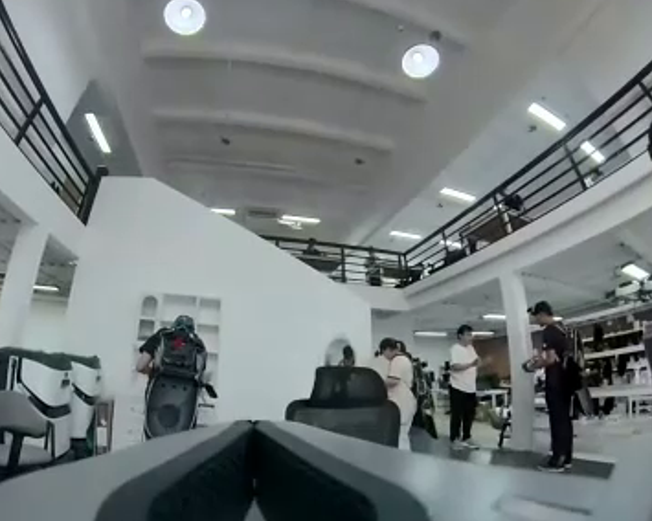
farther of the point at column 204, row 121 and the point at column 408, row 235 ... the point at column 408, row 235
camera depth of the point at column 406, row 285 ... 651 cm
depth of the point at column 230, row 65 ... 457 cm
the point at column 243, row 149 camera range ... 641 cm
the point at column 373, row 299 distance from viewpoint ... 573 cm
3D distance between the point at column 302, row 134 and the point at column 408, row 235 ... 490 cm
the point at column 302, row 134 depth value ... 629 cm
